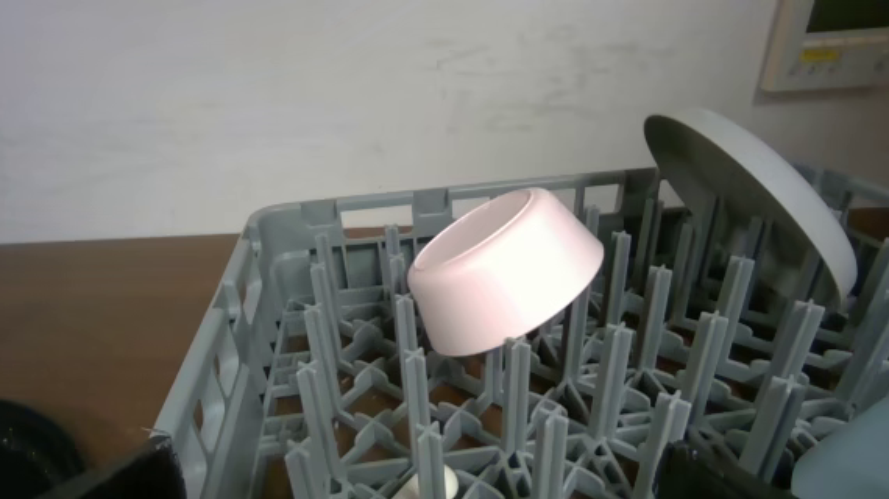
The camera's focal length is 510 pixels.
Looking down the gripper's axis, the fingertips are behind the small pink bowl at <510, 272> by 17 cm.
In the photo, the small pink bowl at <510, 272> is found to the right of the gripper.
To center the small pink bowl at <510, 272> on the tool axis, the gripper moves 5 cm right and 3 cm down.
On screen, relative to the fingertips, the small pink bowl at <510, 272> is higher.
